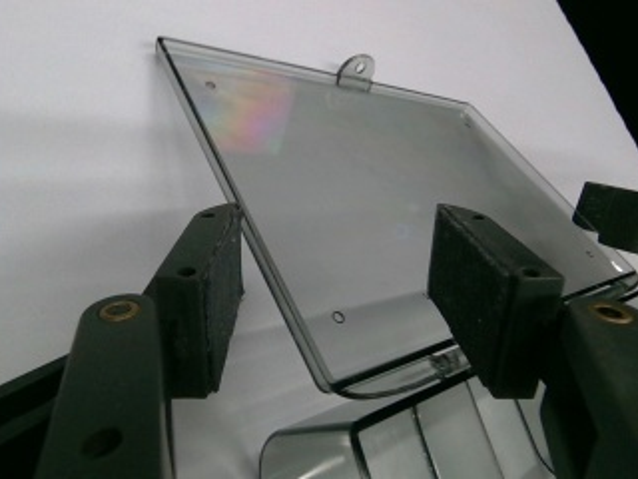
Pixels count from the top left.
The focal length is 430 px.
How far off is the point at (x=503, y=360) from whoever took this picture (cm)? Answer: ~7.5 centimetres
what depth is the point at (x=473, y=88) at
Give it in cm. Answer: ~27.7 centimetres
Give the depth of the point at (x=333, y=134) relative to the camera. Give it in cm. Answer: ~17.6 centimetres
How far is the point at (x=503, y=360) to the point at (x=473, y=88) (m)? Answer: ~0.243 metres
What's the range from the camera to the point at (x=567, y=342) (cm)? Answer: ~6.8 centimetres
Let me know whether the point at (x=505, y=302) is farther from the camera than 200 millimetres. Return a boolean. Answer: false
